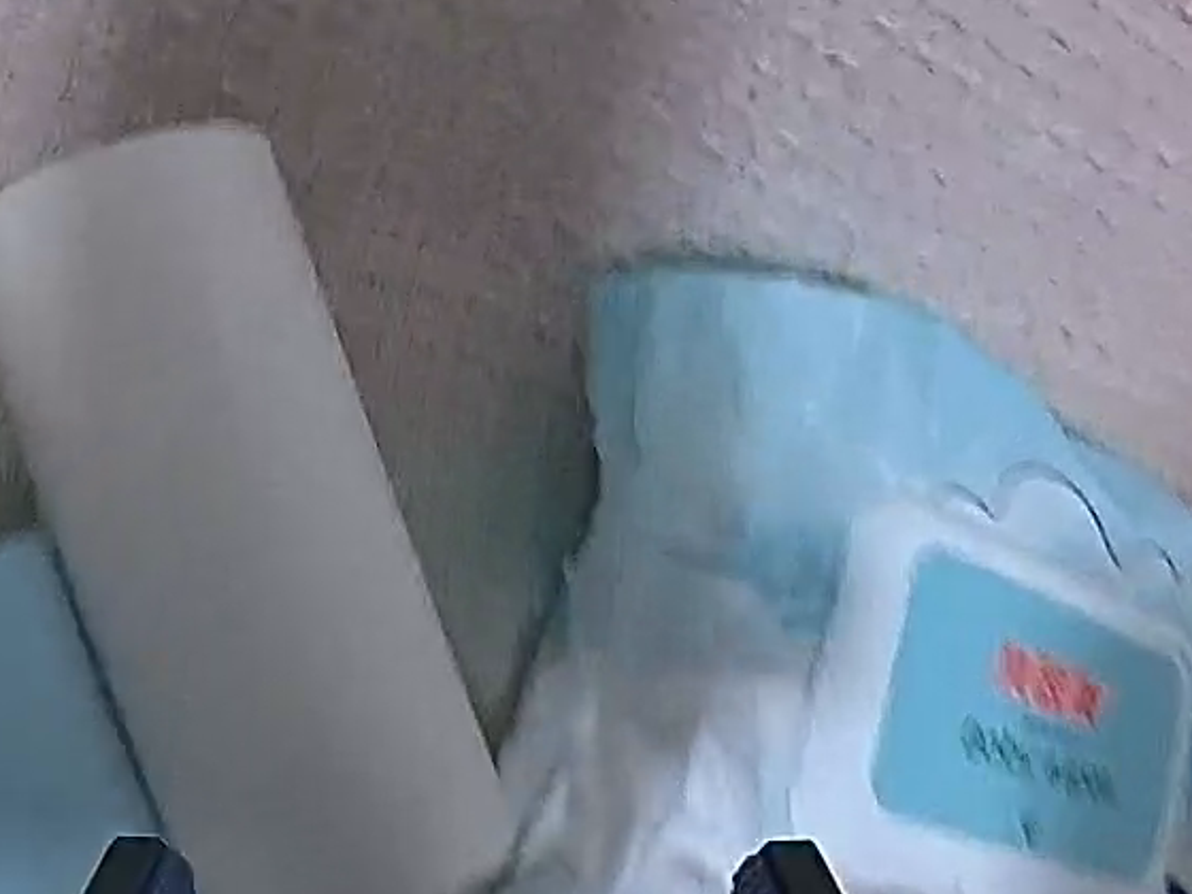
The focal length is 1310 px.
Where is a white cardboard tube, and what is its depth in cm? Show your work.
Location: (222, 567)
Edges: (78, 603), (392, 489)
Span in pixels = sqrt((392 - 78)**2 + (603 - 489)**2) = 334 px
True span ~ 3.7 cm
Depth = focal length * true span / span in pixels = 1310 * 3.7 / 334 = 14.5 cm
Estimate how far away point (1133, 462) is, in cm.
23.3
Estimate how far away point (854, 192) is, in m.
0.185
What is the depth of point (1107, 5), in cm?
16.4
